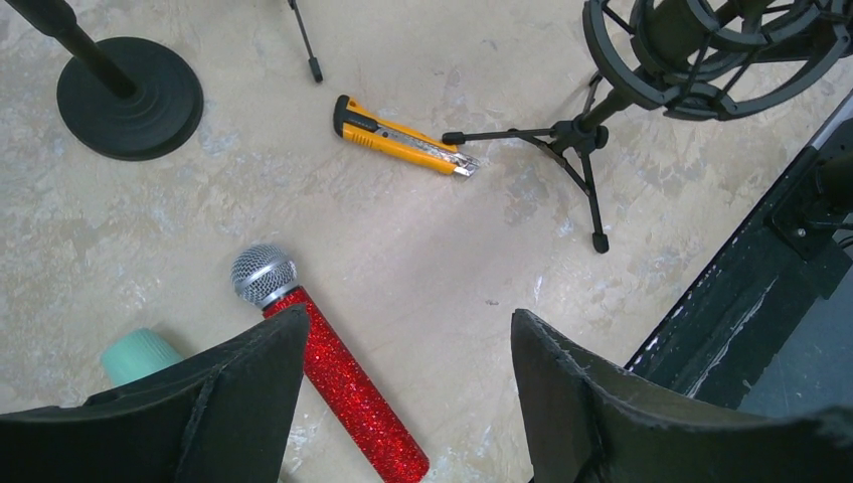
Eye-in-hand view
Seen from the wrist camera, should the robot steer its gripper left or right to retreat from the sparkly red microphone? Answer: right
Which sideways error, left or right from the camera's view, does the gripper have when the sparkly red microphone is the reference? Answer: right
